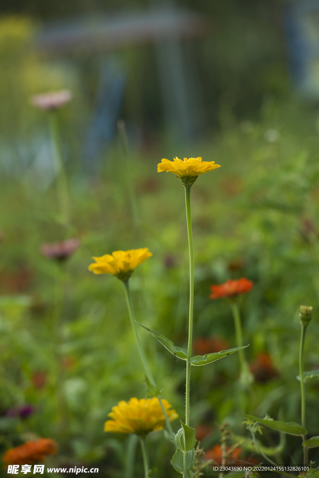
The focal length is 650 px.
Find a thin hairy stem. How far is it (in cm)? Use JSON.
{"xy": [142, 352], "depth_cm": 60.9}
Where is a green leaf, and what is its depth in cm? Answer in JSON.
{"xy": [280, 425], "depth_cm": 57.2}
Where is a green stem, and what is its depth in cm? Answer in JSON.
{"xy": [190, 302], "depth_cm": 54.4}
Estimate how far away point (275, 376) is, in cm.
89.1
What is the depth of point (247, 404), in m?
0.860
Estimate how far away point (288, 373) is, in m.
0.895
